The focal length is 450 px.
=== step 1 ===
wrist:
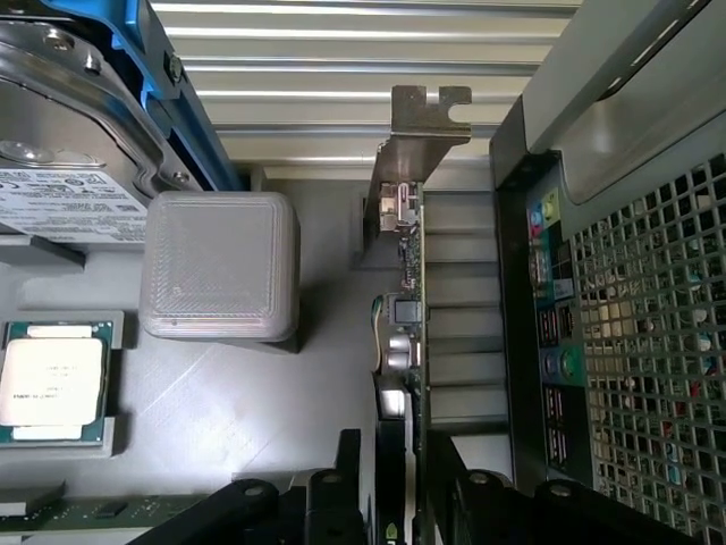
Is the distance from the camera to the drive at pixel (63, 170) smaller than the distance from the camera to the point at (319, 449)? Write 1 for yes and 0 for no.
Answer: 1
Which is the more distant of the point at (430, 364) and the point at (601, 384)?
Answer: the point at (430, 364)
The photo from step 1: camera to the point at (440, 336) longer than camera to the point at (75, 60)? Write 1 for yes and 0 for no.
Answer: 1
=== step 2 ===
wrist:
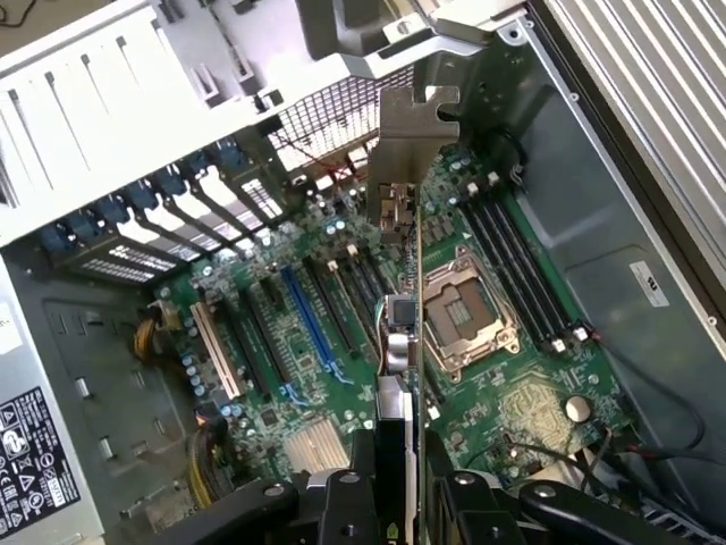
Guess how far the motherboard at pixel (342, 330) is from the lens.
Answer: 0.376 m
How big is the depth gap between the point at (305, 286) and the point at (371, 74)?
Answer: 0.124 m
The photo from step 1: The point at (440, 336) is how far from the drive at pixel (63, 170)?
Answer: 0.172 m
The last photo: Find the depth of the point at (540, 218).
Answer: 0.372 m
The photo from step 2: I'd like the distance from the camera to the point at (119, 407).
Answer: 0.286 m
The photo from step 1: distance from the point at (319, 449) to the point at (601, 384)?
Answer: 0.124 m
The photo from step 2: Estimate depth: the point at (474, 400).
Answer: 0.370 m
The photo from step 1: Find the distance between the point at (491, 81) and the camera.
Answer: 0.258 m
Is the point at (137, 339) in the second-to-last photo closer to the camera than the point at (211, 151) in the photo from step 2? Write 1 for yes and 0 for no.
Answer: 1
